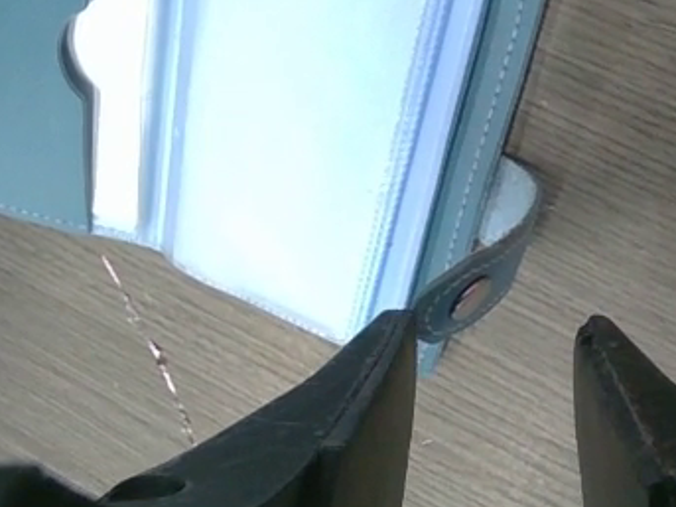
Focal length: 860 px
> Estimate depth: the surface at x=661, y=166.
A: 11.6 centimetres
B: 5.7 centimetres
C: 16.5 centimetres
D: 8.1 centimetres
C: 16.5 centimetres
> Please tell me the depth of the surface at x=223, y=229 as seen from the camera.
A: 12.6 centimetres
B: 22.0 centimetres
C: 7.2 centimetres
B: 22.0 centimetres
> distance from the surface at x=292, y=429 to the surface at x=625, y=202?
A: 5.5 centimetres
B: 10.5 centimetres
B: 10.5 centimetres
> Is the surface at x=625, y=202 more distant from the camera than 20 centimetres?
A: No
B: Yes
A: No
